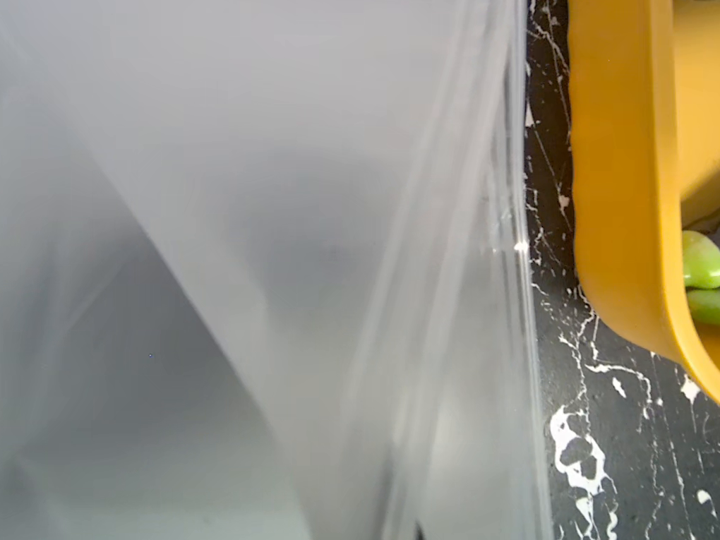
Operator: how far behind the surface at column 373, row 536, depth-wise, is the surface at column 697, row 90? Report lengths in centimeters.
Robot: 13
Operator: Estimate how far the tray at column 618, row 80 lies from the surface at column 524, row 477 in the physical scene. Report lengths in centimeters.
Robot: 17
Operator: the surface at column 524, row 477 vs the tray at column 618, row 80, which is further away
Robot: surface at column 524, row 477
